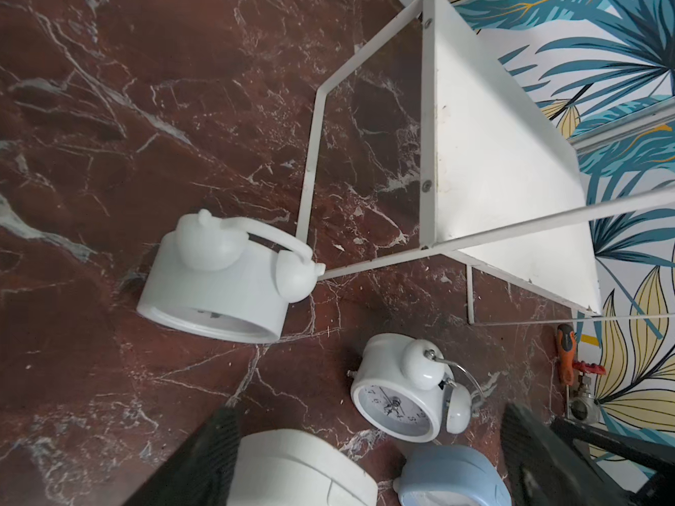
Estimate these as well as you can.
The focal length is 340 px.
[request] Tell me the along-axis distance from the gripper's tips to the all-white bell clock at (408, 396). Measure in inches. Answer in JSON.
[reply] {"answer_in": 4.8}
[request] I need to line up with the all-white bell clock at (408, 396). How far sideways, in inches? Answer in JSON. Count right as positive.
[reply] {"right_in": 1.2}
